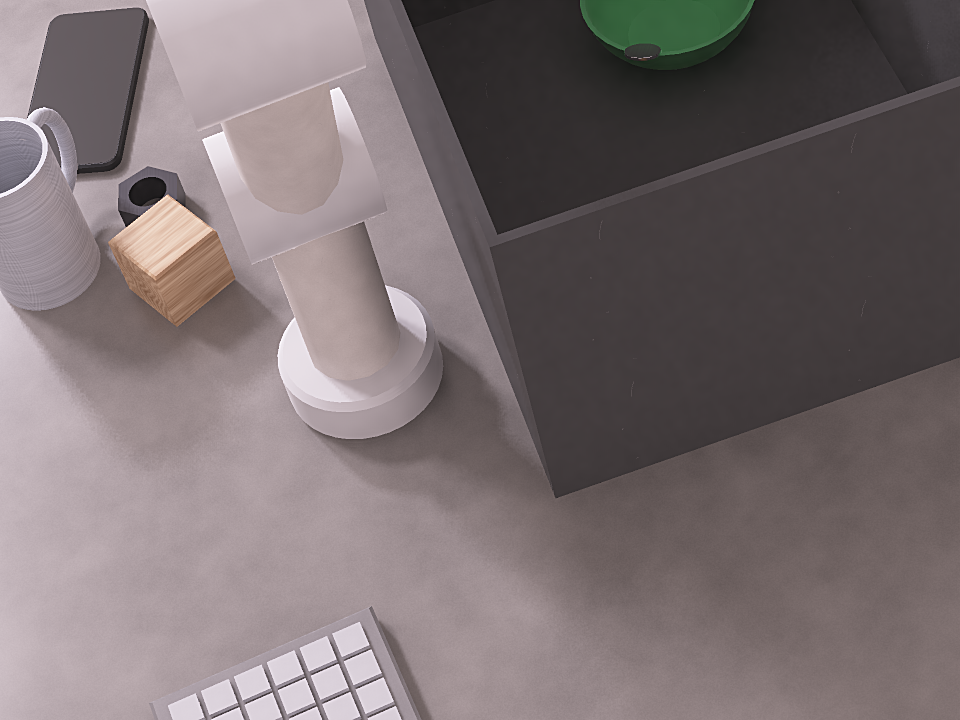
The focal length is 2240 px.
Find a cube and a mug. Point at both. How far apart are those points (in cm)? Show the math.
Cube: pixel (172, 260), depth ≈ 134.5 cm
Mug: pixel (41, 216), depth ≈ 134.8 cm
Difference in the image plane ≈ 8.3 cm
Depth difference = 134.8 − 134.5 = 0.3 cm
Distance = √(difference in the image plane² + depth difference²) = √(8.3² + 0.3²) = 8.3 cm
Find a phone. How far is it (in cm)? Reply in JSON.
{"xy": [92, 81], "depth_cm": 151.0}
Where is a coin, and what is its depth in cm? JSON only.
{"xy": [642, 52], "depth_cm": 138.2}
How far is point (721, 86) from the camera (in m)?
1.415
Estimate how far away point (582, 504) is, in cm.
124.7
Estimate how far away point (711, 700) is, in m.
1.160
